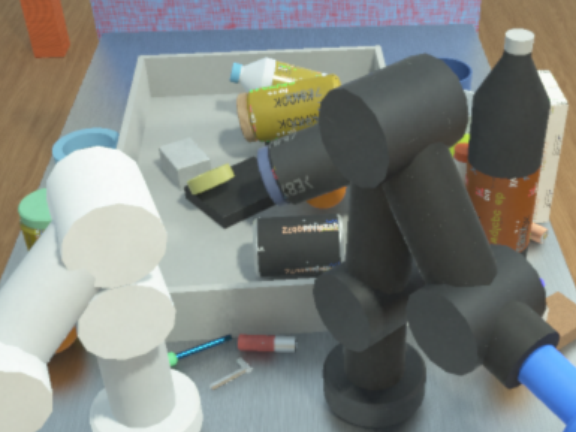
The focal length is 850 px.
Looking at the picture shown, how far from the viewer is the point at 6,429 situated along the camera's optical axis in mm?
697

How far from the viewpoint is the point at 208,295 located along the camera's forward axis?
957mm

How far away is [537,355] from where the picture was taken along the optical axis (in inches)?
26.86

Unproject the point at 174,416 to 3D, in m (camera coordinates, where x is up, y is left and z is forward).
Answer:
(-0.202, 0.114, 0.861)

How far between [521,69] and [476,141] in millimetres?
97

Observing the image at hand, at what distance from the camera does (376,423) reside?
34.17 inches

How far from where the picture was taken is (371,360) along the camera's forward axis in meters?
0.846

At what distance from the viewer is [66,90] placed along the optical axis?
9.222 ft

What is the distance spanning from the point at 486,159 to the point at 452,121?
28.6cm

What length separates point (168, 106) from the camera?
1444 mm

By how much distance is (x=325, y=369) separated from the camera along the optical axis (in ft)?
2.954

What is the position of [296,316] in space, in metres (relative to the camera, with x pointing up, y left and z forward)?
(-0.116, -0.011, 0.981)

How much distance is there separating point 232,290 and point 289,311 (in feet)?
0.235

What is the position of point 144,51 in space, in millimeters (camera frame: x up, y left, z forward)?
(305, 265, 1625)

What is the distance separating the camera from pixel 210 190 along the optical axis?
1.201 metres
